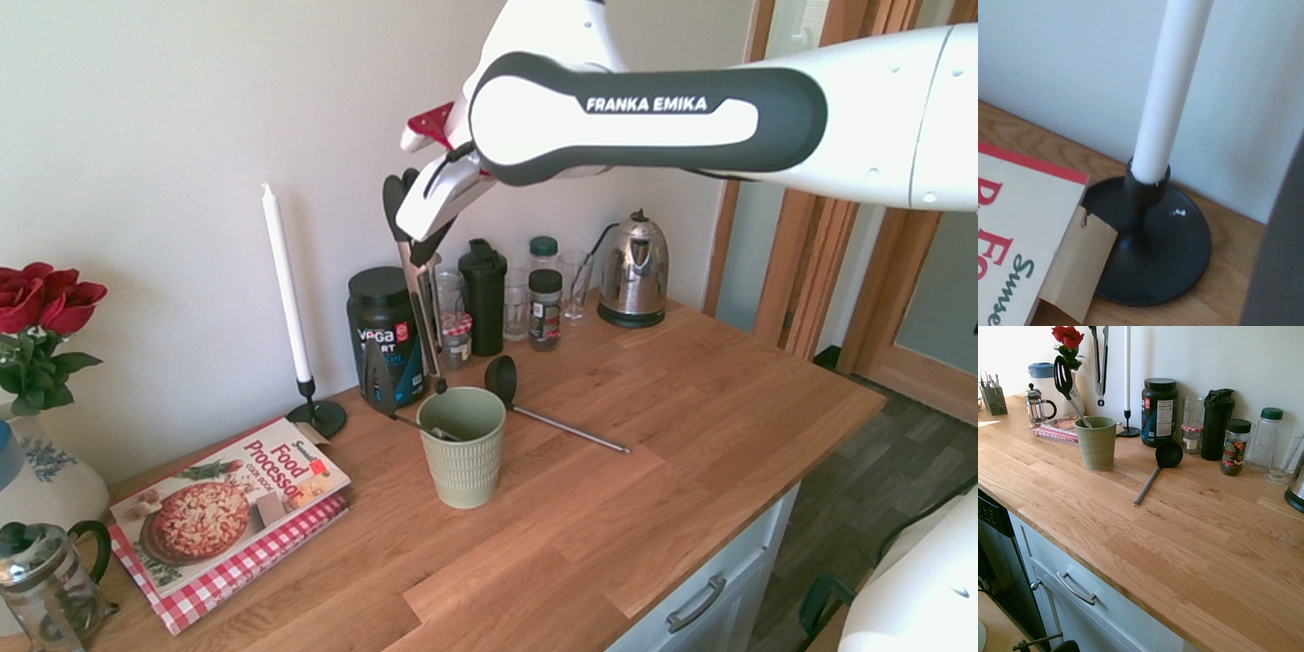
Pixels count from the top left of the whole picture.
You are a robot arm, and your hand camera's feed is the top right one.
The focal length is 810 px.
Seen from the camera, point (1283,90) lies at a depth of 508 mm.
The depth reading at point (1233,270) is 595 mm.
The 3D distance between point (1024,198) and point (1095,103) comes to 90 mm.
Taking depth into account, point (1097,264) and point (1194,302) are 72 mm apart.
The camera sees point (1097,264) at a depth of 568 mm.
